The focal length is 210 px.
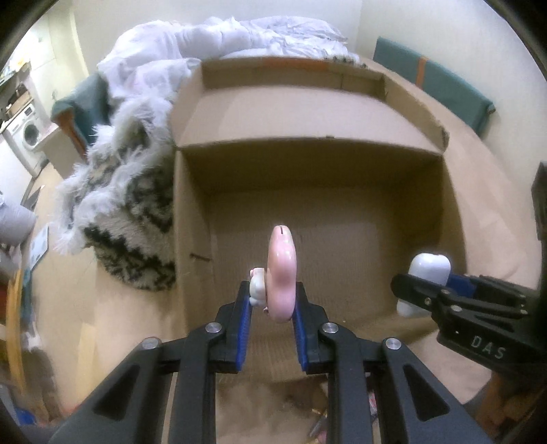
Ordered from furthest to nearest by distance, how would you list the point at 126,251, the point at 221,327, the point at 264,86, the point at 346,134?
the point at 264,86, the point at 126,251, the point at 346,134, the point at 221,327

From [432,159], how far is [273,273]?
229 millimetres

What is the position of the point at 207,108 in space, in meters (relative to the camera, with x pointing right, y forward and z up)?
(-0.070, 0.194, 0.136)

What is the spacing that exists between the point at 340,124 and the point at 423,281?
0.154m

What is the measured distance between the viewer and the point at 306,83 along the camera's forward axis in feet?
0.826

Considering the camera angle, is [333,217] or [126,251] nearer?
[126,251]

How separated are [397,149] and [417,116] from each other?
0.109m

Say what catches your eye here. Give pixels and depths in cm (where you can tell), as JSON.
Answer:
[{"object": "pink charm", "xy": [280, 273], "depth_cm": 9.1}, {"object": "shaggy throw", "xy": [120, 205], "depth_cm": 19.7}, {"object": "cardboard box", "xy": [191, 212], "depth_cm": 17.0}, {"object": "washing machine", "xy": [29, 133]}]

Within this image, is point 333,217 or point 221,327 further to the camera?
point 333,217

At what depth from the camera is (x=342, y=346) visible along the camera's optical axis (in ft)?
0.209

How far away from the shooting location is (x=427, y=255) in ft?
0.406

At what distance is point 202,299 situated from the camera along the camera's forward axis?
0.172 m

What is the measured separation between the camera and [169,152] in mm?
196

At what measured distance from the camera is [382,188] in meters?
0.266

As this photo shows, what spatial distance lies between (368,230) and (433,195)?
3.94 inches

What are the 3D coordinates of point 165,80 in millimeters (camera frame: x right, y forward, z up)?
(-207, 295, 299)

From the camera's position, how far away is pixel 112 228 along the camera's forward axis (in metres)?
0.191

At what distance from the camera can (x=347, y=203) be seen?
0.258m
